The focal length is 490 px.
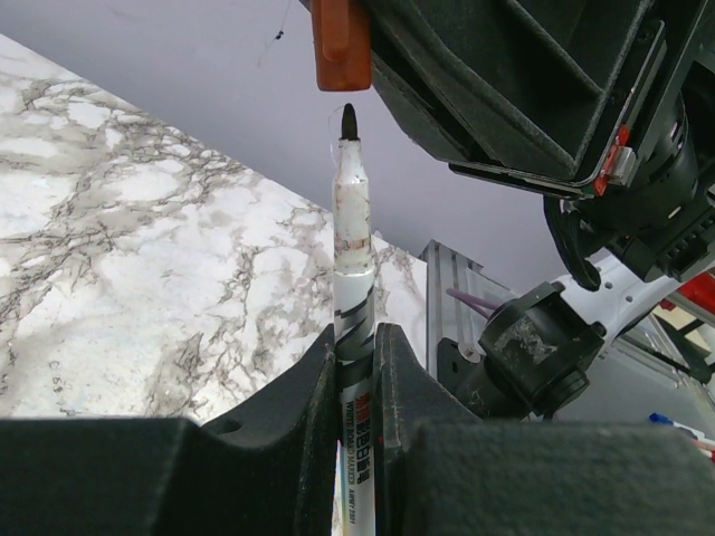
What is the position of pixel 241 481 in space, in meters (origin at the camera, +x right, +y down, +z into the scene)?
(-0.010, 0.019, 0.043)

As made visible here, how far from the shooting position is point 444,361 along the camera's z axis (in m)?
0.50

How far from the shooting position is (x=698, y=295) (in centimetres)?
116.2

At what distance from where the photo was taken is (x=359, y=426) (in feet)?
0.39

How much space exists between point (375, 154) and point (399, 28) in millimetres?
556

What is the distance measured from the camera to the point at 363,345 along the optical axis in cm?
11.6

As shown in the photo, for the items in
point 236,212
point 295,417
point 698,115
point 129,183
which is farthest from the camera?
point 236,212

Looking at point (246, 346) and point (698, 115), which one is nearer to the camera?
point (698, 115)

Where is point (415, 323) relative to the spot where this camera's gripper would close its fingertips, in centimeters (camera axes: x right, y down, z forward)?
(6.4, 4.2, 39.0)

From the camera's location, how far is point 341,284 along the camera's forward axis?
0.11m

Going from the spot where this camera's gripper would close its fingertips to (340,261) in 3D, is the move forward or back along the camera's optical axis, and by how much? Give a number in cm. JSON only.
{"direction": "back", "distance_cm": 4.0}

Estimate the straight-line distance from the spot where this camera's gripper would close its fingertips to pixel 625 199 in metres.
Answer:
0.14

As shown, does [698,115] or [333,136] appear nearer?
[698,115]

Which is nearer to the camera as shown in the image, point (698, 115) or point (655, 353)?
point (698, 115)

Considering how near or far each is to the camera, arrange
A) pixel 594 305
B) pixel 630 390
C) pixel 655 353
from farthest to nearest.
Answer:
pixel 655 353 > pixel 630 390 > pixel 594 305

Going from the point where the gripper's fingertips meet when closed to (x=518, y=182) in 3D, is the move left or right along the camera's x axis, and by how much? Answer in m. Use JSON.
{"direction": "right", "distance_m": 0.050}

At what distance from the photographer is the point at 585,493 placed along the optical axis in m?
0.03

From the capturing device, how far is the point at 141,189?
486mm

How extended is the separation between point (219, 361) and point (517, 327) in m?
0.23

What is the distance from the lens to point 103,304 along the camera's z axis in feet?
1.19

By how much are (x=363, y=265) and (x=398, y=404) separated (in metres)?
0.04

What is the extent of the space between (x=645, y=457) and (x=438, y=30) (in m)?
0.09

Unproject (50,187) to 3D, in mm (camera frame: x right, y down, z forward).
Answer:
(-261, -69, 426)

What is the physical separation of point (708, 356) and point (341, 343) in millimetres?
1972

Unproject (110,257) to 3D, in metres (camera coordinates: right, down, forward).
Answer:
(-0.198, -0.008, 0.399)

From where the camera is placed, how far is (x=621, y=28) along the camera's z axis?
0.12 m

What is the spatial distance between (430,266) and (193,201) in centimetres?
31.1
